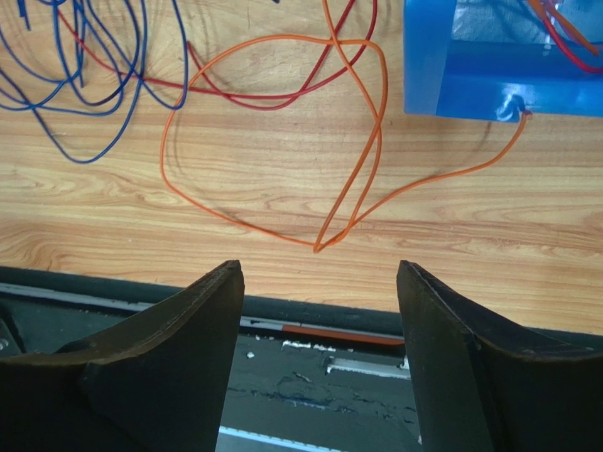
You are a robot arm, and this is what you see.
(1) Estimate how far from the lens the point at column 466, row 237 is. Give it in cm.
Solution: 22.5cm.
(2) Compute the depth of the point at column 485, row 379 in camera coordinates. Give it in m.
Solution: 0.067m.
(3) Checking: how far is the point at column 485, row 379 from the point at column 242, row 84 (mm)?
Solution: It comes to 195mm.
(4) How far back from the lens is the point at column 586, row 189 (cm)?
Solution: I'd say 19.4cm.
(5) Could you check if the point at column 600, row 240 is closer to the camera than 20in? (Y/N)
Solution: Y
